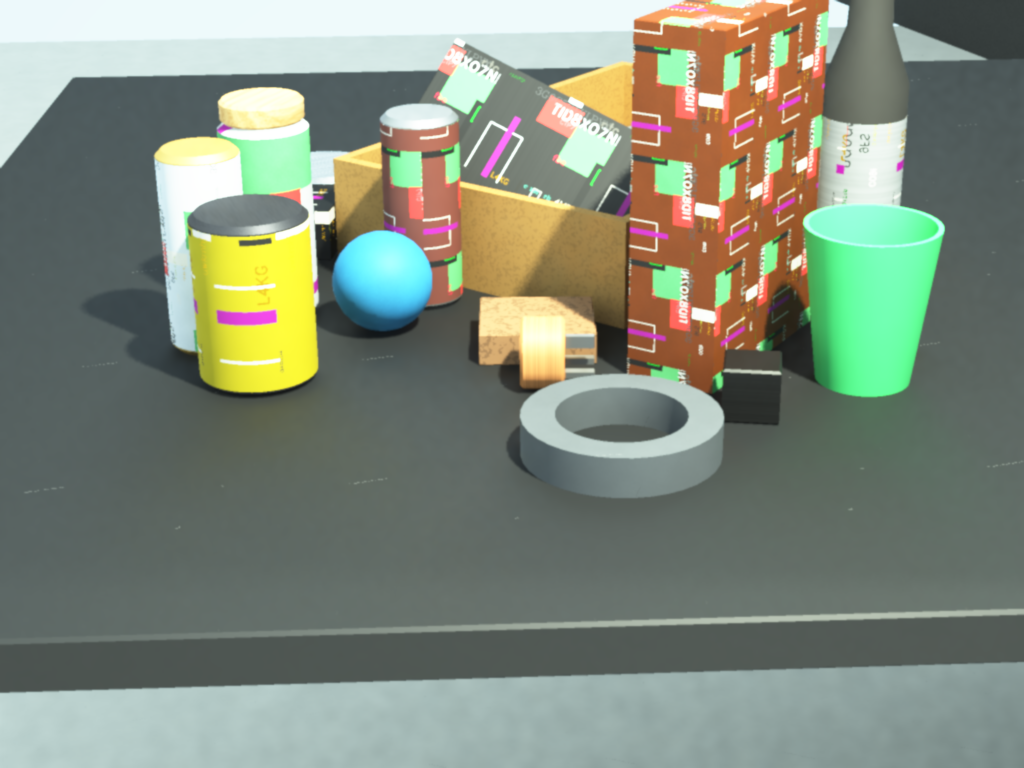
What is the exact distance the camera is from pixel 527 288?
1.223 meters

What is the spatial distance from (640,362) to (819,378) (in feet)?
0.365

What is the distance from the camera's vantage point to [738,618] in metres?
0.839

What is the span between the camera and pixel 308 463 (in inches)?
39.27

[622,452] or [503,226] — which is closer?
[622,452]

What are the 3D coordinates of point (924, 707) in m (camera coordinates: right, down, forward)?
(0.503, 0.395, 2.147)

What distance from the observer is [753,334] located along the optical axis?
1114 mm

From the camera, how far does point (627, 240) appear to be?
1159 millimetres

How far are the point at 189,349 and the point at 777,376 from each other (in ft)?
1.255

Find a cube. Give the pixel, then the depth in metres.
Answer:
[751,386], 1.030 metres

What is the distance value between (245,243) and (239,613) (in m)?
0.275

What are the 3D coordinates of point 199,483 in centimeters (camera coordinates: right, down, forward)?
(-17.3, 5.5, 97.6)

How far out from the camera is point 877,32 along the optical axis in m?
1.205

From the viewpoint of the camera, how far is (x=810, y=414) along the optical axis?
1.052m

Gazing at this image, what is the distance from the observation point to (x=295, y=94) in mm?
1166

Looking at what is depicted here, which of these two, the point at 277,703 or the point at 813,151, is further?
the point at 277,703

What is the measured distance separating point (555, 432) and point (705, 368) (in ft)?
0.466

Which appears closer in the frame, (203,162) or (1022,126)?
(203,162)

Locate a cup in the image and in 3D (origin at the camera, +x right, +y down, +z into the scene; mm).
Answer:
[868,293], at (211, -54, 1040)
